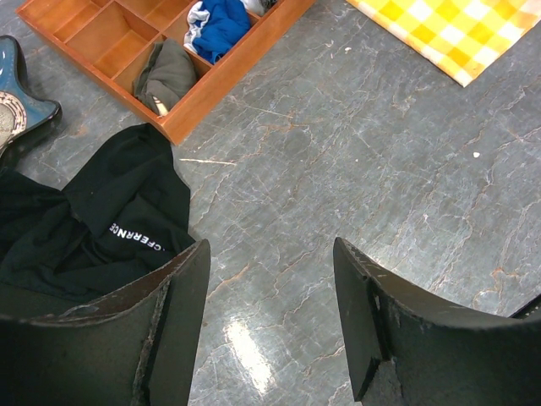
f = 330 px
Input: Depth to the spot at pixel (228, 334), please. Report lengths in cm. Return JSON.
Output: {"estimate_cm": 33}
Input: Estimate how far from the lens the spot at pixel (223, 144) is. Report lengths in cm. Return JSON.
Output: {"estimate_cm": 39}
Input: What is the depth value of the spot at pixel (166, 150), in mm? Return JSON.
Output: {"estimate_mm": 380}
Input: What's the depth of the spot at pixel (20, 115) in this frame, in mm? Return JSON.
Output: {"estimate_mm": 406}
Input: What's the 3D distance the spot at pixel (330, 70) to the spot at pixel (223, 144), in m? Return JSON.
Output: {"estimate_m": 0.16}
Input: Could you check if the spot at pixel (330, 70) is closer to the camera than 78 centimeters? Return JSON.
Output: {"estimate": true}
